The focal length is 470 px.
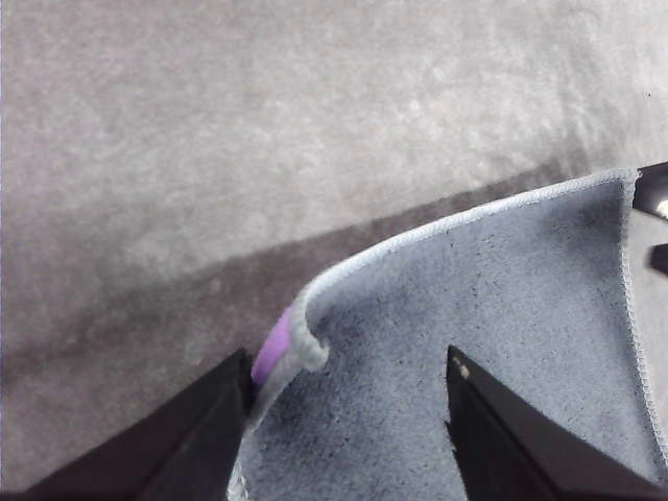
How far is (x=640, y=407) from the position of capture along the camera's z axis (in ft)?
0.86

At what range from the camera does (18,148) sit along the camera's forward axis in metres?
0.12

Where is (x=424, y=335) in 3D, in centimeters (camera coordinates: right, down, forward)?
(2.9, 3.3, 18.1)

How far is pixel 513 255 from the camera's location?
217mm

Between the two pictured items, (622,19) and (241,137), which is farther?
(622,19)

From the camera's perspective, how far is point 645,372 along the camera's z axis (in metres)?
0.26

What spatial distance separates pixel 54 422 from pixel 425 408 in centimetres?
12.0

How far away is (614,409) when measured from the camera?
24.9cm

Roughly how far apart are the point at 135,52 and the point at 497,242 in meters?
0.16

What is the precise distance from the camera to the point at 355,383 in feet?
0.53

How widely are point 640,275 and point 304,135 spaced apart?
0.792ft

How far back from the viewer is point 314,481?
0.15 metres

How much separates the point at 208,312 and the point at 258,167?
5.0 centimetres

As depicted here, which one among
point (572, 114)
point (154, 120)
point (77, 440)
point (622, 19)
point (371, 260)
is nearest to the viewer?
point (77, 440)

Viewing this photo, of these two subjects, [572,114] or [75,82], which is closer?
[75,82]

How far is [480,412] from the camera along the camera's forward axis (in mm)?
94

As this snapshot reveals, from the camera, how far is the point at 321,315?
15.4 centimetres

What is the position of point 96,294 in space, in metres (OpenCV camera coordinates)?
(-0.065, 0.012, 0.124)

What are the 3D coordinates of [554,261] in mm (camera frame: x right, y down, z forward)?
(102, 6, 235)

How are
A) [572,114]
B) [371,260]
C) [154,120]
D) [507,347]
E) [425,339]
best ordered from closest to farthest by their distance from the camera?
[154,120]
[371,260]
[425,339]
[507,347]
[572,114]

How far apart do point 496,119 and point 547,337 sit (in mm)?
108

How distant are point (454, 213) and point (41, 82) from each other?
153mm

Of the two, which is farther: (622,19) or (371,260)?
(622,19)
